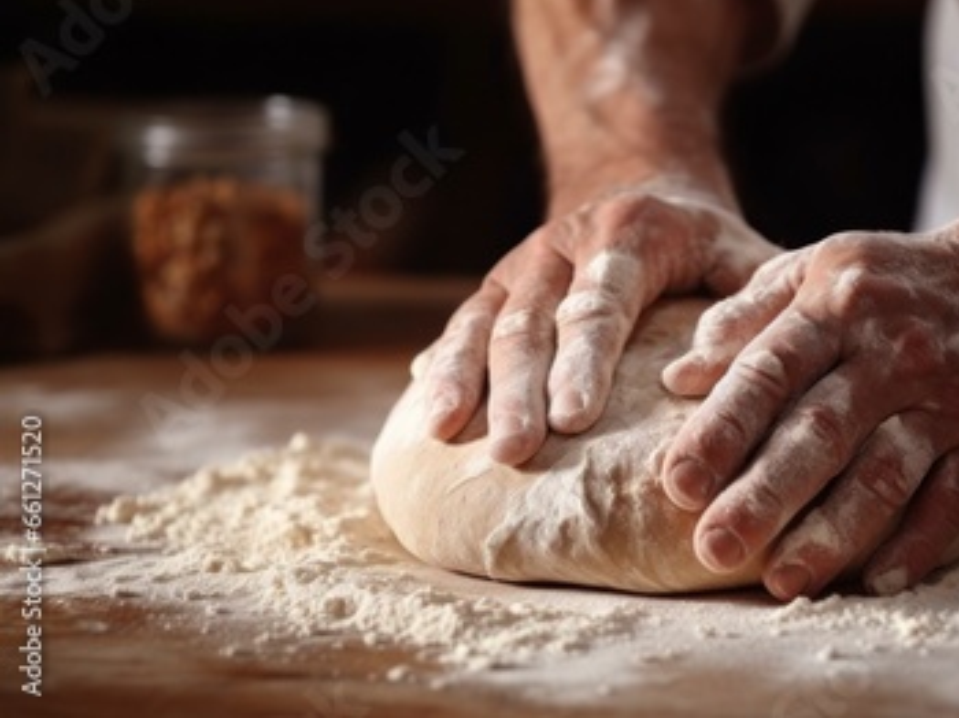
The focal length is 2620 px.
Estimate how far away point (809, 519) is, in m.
0.993
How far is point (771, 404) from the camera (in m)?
0.994
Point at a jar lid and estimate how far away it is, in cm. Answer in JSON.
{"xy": [226, 127], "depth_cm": 155.7}
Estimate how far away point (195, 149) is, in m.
1.553
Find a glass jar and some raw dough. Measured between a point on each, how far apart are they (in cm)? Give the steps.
Glass jar: pixel (223, 215), depth ≈ 153.0 cm
Raw dough: pixel (576, 486), depth ≈ 100.7 cm
Gap across the image ≈ 26.2 cm
Depth gap = 153.0 - 100.7 = 52.3 cm
Distance = sqrt(gap across the image^2 + depth gap^2) = sqrt(26.2^2 + 52.3^2) = 58.5 cm
